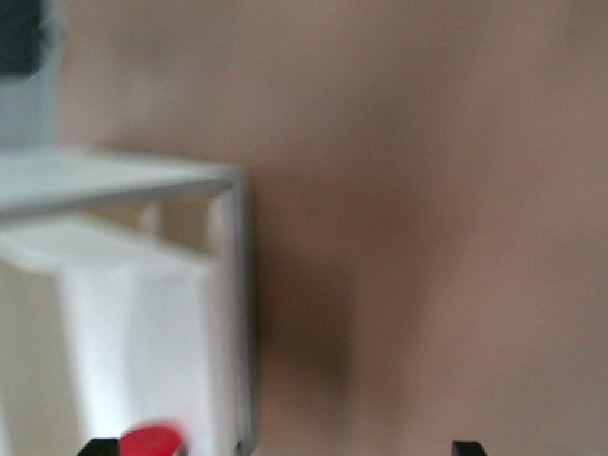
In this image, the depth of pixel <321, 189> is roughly 0.42 metres.
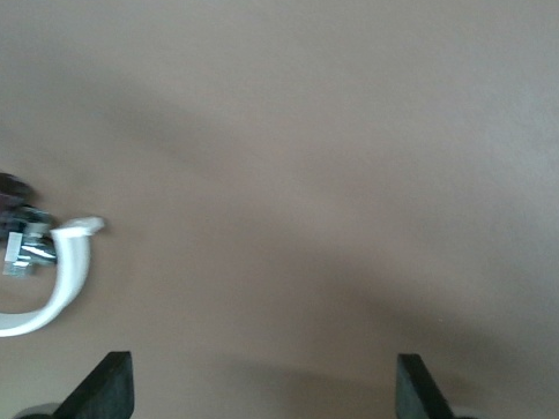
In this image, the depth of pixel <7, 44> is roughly 0.33 metres.
